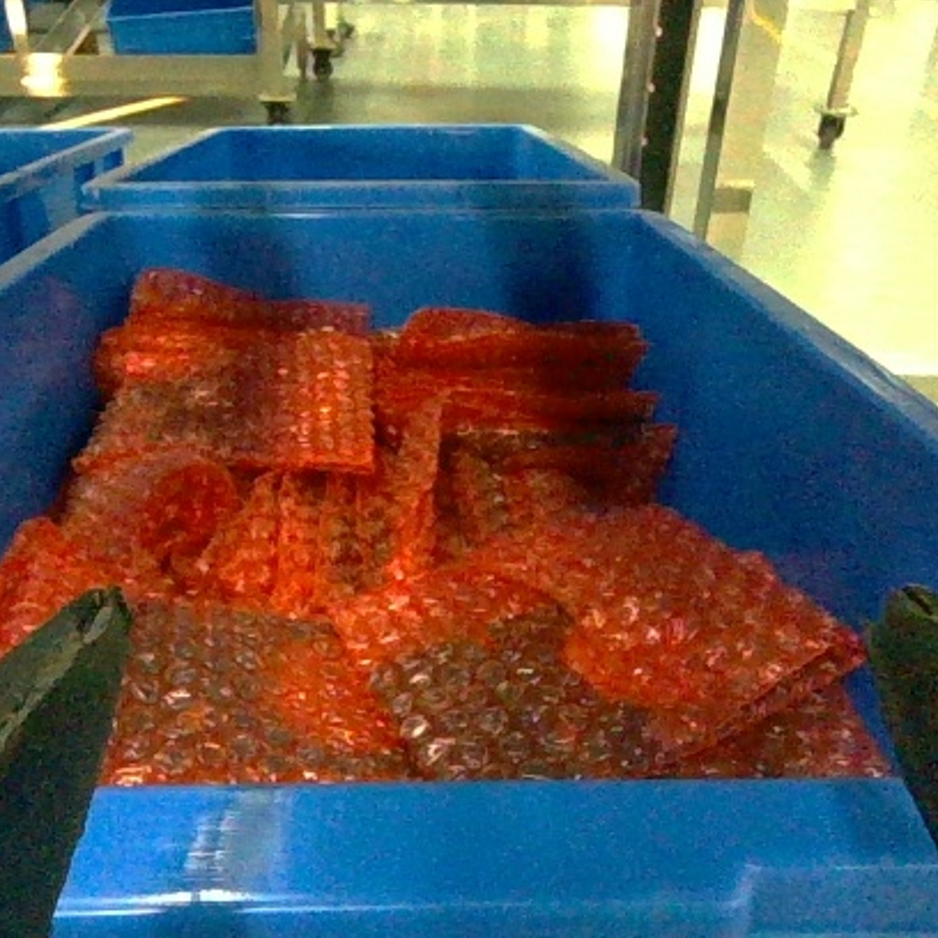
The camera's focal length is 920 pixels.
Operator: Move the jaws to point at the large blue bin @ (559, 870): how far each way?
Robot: Slide 0.5 in to the right and 1.9 in down.
